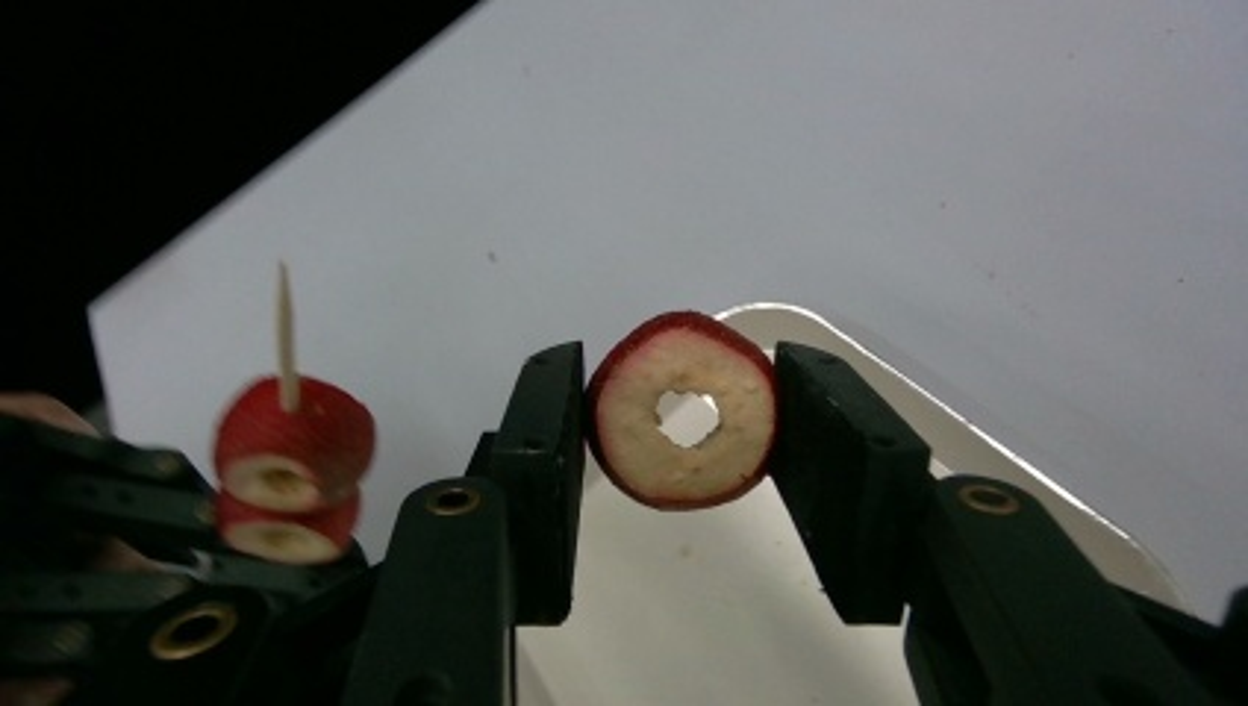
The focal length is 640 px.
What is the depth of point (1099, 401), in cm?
17.5
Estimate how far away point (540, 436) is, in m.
0.072
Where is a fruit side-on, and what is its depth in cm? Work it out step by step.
Pixel: (681, 354)
Edge pixels: (681, 313), (681, 507)
Apparent span = 507 - 313 = 194 px
Actual span ≈ 2.4 cm
Distance = focal length * actual span / apparent span = 640 * 2.4 / 194 = 7.9 cm
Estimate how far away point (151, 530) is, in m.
0.180
